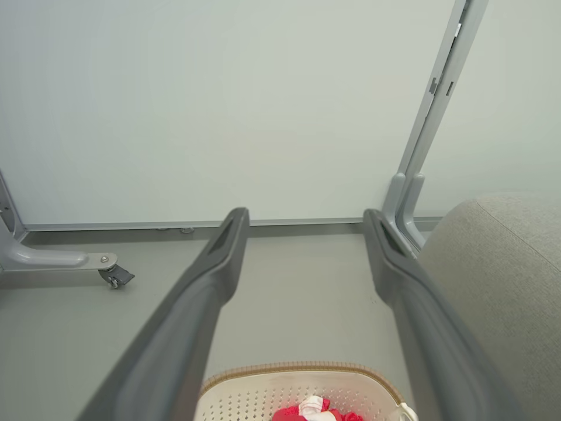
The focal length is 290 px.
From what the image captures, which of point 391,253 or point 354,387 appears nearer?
point 391,253

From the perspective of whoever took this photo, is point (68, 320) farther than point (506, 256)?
Yes

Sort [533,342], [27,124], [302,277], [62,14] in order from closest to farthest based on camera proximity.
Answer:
[533,342], [62,14], [27,124], [302,277]

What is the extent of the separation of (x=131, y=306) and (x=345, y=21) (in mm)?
734

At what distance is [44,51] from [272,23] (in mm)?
405

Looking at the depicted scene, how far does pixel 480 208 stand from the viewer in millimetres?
502

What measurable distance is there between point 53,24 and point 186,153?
308 millimetres

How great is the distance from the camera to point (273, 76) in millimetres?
587

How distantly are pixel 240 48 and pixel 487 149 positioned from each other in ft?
2.457

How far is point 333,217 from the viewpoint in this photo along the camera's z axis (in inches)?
32.86

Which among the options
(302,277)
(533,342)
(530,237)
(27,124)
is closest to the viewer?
(533,342)

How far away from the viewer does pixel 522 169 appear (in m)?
0.871

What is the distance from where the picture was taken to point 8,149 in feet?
1.870

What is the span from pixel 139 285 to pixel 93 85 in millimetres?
426

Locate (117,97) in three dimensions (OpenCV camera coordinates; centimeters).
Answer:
(-31.4, -21.7, 55.6)

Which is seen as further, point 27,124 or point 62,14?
point 27,124

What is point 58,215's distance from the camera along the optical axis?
2.198ft

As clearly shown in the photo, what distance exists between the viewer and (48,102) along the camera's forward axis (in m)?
0.537

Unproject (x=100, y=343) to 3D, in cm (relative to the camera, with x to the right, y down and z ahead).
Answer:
(-33.9, 25.1, 55.4)

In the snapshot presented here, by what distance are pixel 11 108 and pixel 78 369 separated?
490mm

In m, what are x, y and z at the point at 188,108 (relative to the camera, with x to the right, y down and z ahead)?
(-0.188, -0.210, 0.592)

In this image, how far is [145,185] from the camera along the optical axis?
0.669 m

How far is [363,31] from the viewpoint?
568 millimetres
